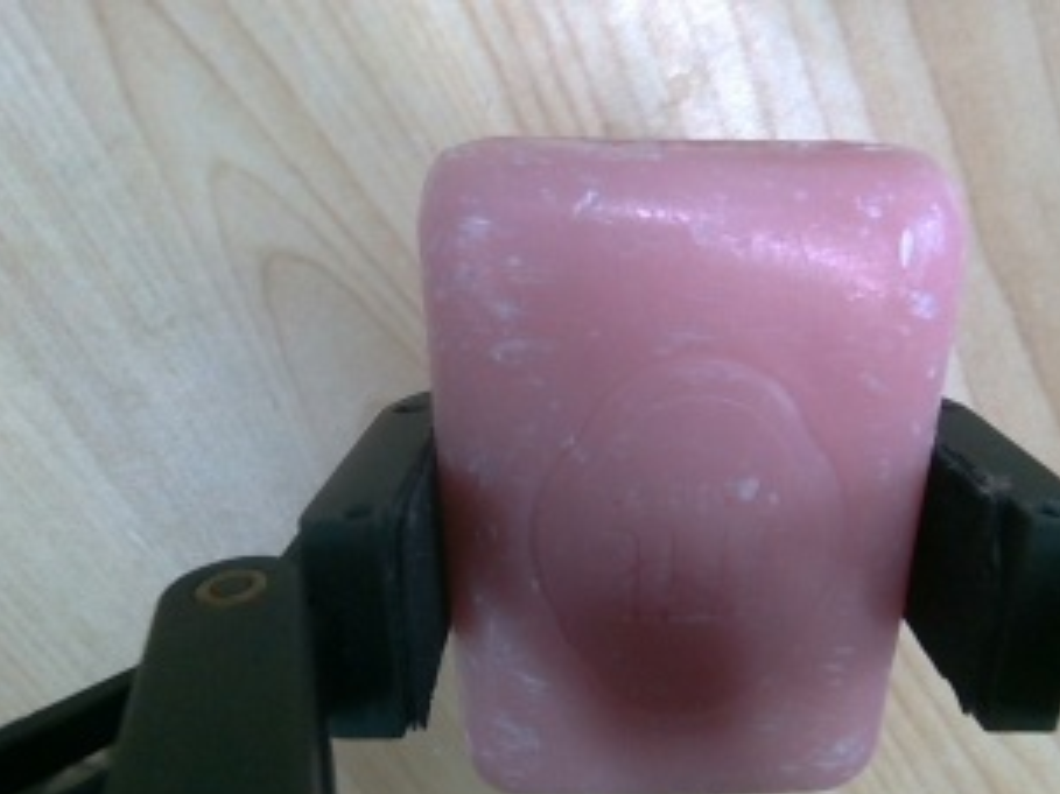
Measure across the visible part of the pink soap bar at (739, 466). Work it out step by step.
Actual span ≈ 4.5 cm
Edges: (442, 466), (925, 466)
Span in the image = 925 - 442 = 483 px
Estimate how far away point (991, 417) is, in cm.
13.9
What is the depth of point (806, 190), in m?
0.061
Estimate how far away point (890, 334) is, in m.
0.065
